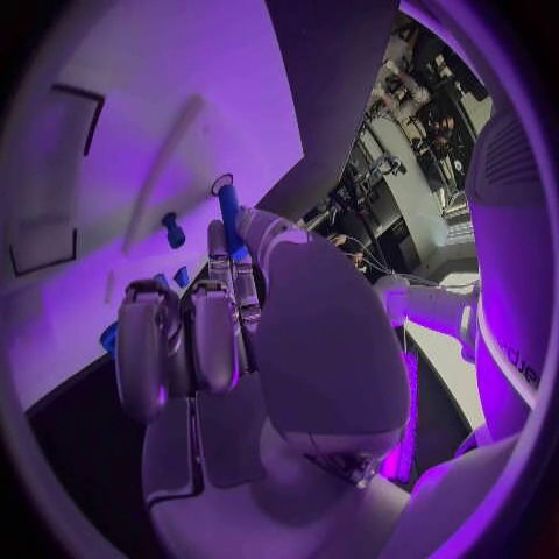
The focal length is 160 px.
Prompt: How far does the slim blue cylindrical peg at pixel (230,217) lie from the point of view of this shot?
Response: 0.120 m

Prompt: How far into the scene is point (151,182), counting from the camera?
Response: 0.070 m

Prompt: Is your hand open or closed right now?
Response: It looks partly closed, with the fingers curled around a blue cylindrical piece.

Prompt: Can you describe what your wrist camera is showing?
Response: Your multi-fingered hand is reaching over a white work surface, with a blue cylindrical piece at its fingertips and more small blue pieces nearby. Everything close by is tinted purple, and dark corner markings are visible on the surface. A cluttered room with equipment and cables can be seen in the background.

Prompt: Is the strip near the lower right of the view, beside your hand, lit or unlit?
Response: Lit up

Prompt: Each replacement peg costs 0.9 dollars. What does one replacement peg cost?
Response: One replacement peg costs 0.9 dollars.

